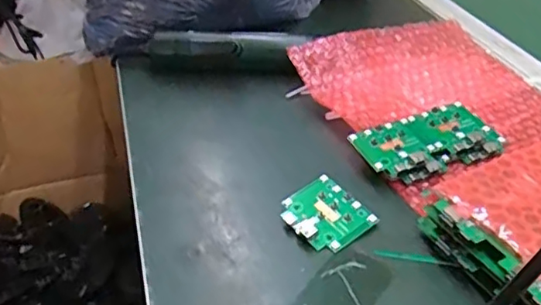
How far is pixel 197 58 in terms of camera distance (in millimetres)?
623

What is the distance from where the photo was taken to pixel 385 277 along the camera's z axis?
0.400 m

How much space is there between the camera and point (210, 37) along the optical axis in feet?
2.051

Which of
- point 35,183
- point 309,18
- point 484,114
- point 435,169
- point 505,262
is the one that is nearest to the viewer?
point 505,262

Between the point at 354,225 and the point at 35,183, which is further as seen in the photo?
the point at 35,183

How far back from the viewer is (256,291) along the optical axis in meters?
0.394

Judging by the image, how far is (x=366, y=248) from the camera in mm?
423

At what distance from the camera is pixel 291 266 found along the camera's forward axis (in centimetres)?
41.1

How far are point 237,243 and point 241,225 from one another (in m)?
0.018

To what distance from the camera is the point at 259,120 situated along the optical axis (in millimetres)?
576

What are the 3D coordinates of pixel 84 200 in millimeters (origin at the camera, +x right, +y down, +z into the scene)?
(-330, 85, 1063)

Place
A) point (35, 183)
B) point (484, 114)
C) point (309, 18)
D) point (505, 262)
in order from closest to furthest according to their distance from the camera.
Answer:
point (505, 262)
point (484, 114)
point (309, 18)
point (35, 183)

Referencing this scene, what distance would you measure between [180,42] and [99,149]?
0.488m

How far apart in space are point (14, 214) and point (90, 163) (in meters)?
0.151

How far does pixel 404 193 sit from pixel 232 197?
0.136m

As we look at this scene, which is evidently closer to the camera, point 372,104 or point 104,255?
point 372,104

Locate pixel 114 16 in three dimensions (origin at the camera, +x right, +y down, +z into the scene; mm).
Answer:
(-179, -156, 683)

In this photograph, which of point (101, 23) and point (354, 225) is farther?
point (101, 23)

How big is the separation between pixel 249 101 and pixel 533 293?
338 millimetres

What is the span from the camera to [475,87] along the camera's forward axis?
22.65 inches

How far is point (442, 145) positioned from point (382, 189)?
64mm

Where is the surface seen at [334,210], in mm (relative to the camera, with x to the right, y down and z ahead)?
(48, 43, 445)

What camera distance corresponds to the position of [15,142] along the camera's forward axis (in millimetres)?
949
